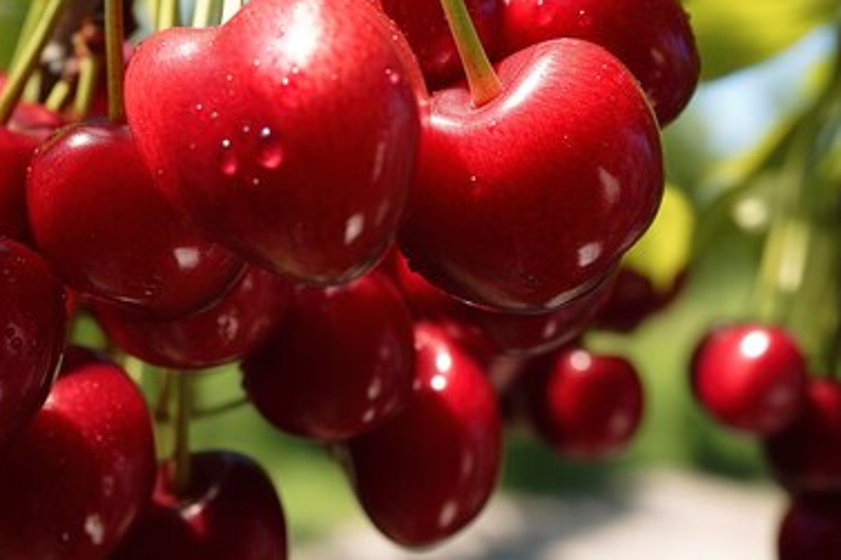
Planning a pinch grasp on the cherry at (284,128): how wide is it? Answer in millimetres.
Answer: Approximately 24 millimetres
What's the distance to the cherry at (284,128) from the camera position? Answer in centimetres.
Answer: Approximately 15.6 centimetres
